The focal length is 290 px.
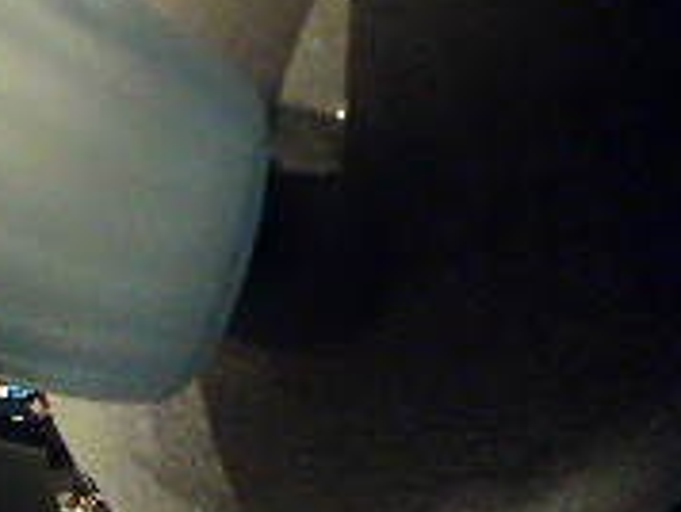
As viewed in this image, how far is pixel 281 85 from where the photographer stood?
0.195 feet

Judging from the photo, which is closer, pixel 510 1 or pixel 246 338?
pixel 510 1

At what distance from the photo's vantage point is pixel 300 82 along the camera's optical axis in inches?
2.11

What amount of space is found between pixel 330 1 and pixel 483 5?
3.6 cm

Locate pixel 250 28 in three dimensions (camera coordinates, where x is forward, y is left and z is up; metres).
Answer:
(0.067, 0.027, 0.068)

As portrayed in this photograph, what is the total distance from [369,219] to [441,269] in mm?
14

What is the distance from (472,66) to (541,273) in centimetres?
3.0

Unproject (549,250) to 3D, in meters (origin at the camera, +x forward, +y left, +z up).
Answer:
(0.034, -0.026, -0.002)

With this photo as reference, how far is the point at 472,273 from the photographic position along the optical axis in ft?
0.131

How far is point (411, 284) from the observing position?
0.045 metres

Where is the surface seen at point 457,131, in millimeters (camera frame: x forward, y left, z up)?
(39, -17, 16)

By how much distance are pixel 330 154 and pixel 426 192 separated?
0.019 metres

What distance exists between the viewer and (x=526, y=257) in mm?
36

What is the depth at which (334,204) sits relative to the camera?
0.052m

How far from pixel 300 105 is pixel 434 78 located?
28mm

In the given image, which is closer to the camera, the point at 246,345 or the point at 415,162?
the point at 415,162

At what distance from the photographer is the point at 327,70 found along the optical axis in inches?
1.98

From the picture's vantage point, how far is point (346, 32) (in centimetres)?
4.7

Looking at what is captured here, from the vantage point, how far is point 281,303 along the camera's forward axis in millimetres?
60

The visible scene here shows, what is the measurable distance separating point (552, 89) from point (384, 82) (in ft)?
0.090
